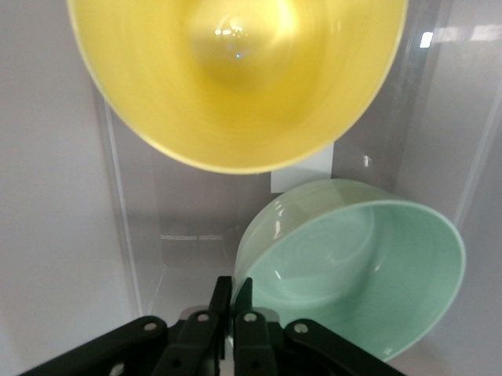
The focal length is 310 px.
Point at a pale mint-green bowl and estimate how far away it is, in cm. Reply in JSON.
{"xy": [356, 258], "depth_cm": 19.5}
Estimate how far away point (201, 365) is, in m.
0.09
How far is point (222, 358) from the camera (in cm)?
13.4
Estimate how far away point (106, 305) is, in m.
0.21
